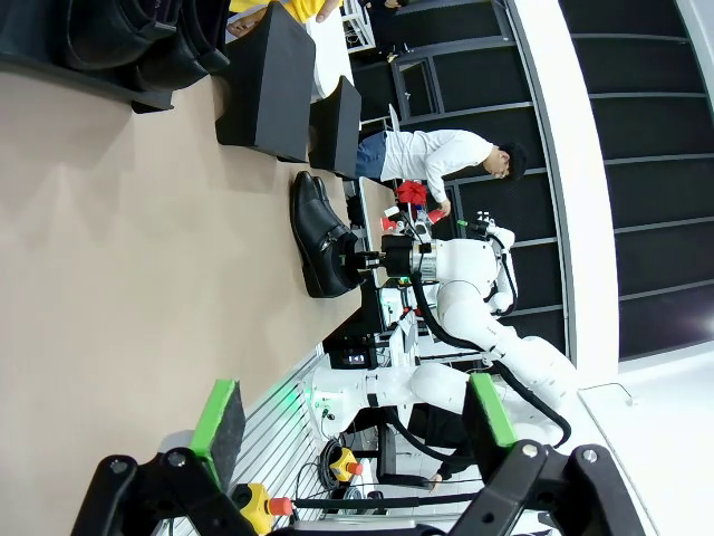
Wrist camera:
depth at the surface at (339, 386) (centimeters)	108
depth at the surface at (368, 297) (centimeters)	210
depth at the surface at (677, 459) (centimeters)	230
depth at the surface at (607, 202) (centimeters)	377
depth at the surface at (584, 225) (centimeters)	388
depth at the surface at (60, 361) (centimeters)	27
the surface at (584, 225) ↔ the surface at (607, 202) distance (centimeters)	38
